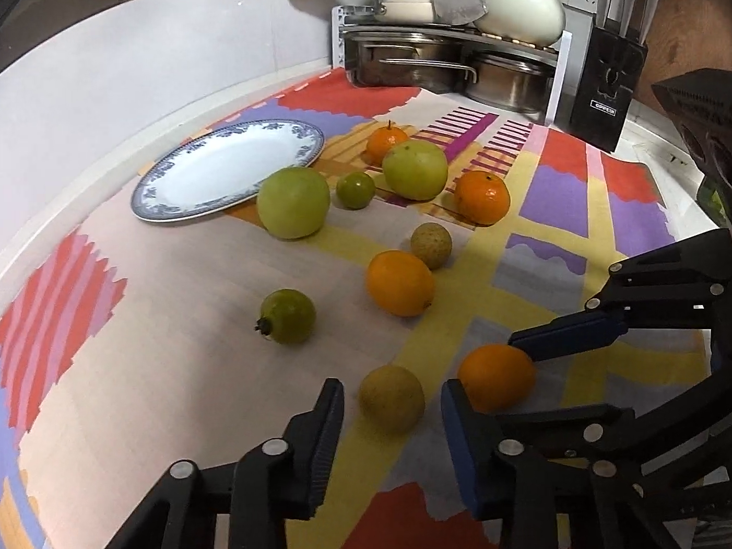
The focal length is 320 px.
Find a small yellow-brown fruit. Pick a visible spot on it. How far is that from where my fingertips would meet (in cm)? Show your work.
Where the fingertips would meet: at (391, 390), depth ~ 13.1 cm
Small yellow-brown fruit: at (392, 399), depth ~ 12.3 cm
Ahead = object depth - fingertip depth = 12.3 - 13.1 = -0.8 cm
Right of the fingertips ~ 0.0 cm
Down from the fingertips ~ 0.2 cm
Straight-line distance = sqrt(ahead**2 + right**2 + down**2) = sqrt((-0.8)**2 + 0.0**2 + 0.2**2) = 0.8 cm
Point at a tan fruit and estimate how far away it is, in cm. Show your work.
Pixel: (431, 245)
Edges: (415, 229), (448, 258)
Apparent size = sqrt((448 - 415)**2 + (258 - 229)**2) = 44 px
Actual size ~ 2.6 cm
Depth = focal length * actual size / apparent size = 320 * 2.6 / 44 = 18.9 cm
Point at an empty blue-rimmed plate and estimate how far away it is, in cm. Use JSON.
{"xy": [229, 168], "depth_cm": 28.3}
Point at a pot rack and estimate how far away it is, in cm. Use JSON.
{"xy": [522, 49], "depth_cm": 32.6}
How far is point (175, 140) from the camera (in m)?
0.306
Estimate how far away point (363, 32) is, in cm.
38.9
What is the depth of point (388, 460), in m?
0.127
